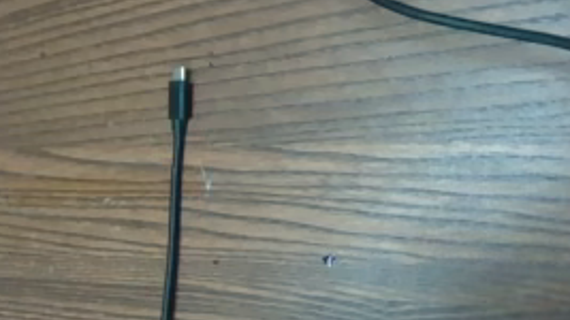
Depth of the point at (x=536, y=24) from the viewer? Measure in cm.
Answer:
30.5 centimeters.
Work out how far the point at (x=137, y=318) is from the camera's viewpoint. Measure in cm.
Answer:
36.2 centimeters from the camera.
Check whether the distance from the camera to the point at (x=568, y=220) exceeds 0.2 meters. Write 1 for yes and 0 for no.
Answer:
1
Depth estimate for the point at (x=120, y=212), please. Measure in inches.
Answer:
About 14.5 inches from the camera.
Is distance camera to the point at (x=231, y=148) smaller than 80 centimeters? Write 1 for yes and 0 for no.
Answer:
1
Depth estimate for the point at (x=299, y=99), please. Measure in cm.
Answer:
It's roughly 33.9 centimeters from the lens.
